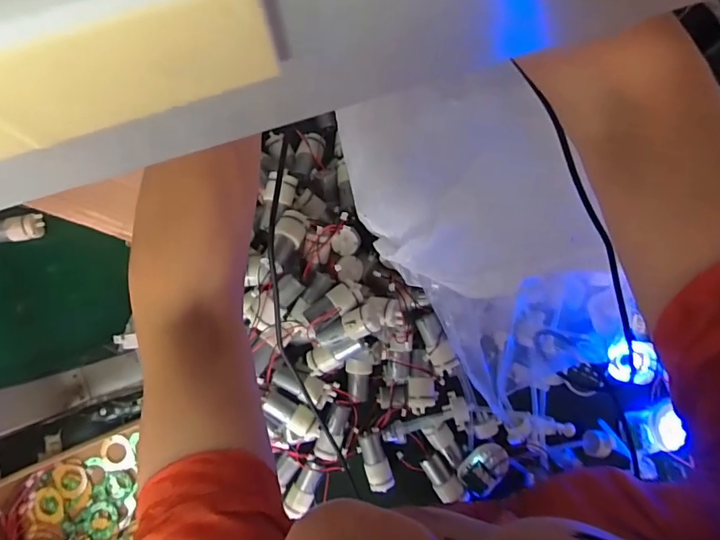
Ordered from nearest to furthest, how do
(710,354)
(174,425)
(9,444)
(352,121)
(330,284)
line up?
(710,354) < (174,425) < (352,121) < (330,284) < (9,444)

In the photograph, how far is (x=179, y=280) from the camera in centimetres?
27.6

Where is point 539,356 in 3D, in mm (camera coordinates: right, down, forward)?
(198, 95, 527)

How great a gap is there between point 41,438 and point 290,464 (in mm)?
274

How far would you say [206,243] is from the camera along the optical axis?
0.283 m

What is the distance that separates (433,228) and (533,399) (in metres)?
0.282

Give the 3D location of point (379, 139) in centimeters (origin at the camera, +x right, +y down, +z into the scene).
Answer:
(1.6, -10.8, 39.5)

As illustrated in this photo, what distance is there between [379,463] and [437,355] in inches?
5.53

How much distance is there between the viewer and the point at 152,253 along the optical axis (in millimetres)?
275

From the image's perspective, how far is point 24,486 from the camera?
51.1 cm

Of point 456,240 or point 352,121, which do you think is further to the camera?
point 352,121

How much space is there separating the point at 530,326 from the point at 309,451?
0.277m

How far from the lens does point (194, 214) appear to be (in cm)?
27.5

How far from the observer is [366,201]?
1.409 ft

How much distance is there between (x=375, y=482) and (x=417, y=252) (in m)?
0.285

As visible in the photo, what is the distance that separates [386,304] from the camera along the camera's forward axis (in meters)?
0.465

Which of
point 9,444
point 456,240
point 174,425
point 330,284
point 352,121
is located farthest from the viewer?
point 9,444

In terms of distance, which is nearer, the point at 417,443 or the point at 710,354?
the point at 710,354

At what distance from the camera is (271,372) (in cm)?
48.5

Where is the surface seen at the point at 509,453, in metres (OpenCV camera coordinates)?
(0.167, 0.205, 0.534)

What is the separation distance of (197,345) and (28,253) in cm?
39.5

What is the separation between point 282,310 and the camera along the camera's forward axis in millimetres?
470

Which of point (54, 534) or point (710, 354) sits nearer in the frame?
point (710, 354)
